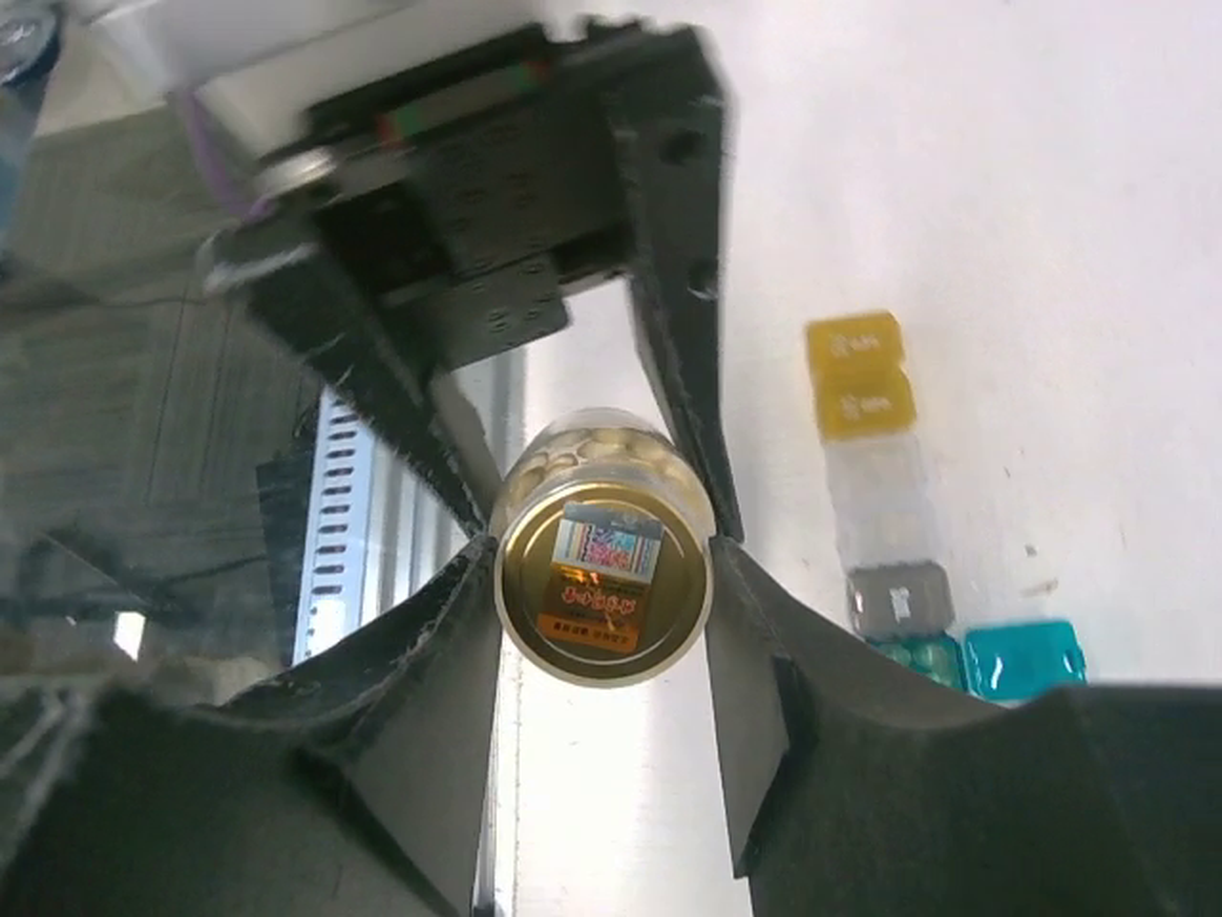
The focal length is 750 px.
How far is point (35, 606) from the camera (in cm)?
44.5
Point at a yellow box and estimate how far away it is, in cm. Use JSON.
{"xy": [867, 402], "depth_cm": 32.7}
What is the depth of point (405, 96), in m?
0.137
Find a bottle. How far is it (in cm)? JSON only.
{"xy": [604, 526], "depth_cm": 13.1}
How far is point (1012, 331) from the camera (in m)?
0.345
